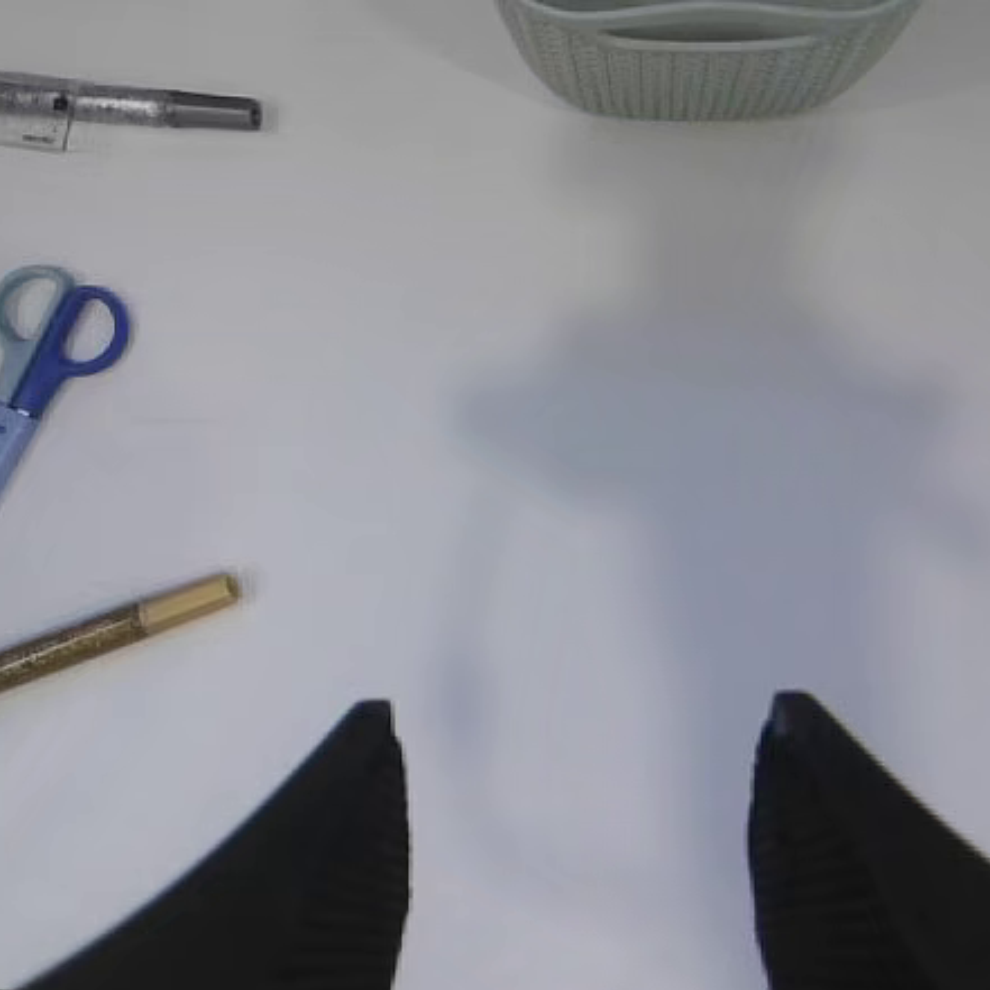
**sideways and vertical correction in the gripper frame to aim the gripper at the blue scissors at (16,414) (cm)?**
20.2 left; 7.0 down

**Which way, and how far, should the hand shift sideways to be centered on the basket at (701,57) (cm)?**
4.7 right

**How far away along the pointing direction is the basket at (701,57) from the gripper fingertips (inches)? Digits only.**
10.9

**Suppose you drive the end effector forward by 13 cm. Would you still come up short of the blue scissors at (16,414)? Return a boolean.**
True

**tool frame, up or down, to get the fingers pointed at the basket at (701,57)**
up

